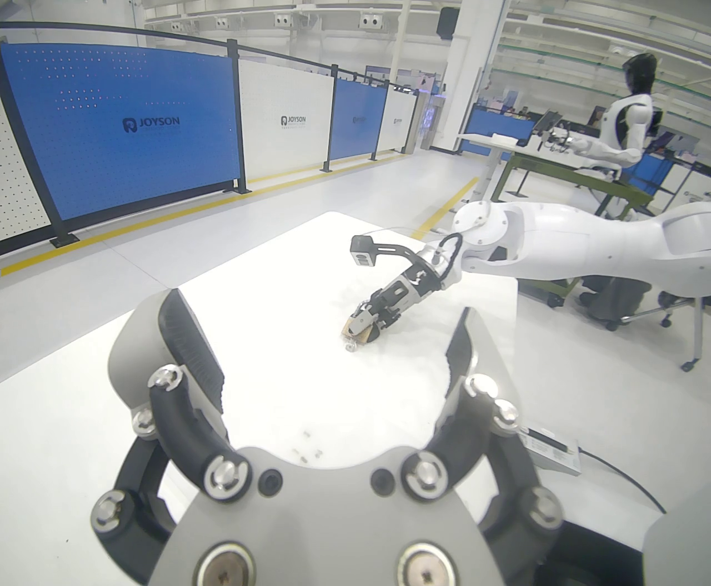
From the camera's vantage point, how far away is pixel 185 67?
5.566 ft

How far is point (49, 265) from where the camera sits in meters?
1.402

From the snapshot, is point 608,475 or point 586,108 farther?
point 586,108

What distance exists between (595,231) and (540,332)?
1.443 m

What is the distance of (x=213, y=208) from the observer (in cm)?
221.2

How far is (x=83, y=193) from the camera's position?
156.3 centimetres

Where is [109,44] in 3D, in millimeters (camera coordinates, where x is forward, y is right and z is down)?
(1330, -1297, -1441)

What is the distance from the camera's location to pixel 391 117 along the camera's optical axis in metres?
4.302

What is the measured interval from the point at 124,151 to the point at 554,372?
2.823 meters

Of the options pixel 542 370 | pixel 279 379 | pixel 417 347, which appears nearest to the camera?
pixel 279 379

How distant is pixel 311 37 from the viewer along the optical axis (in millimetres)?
4103

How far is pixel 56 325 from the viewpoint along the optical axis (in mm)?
1119

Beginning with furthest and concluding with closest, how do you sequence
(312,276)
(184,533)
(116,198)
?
(116,198) > (312,276) > (184,533)

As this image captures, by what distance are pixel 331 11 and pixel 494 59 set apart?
281.6cm

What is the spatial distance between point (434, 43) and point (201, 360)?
6.303 m

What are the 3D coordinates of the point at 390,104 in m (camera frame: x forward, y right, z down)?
(4.089, 0.857, -3.040)

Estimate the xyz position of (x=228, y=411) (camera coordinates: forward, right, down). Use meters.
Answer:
(0.328, -0.135, 0.145)

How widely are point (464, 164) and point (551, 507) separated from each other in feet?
19.787

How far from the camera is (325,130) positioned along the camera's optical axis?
322.8cm

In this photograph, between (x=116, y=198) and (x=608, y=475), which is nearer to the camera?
(x=608, y=475)

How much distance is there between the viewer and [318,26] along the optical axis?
405.2 centimetres

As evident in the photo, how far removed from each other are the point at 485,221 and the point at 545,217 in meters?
0.077

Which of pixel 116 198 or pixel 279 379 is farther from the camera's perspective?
pixel 116 198
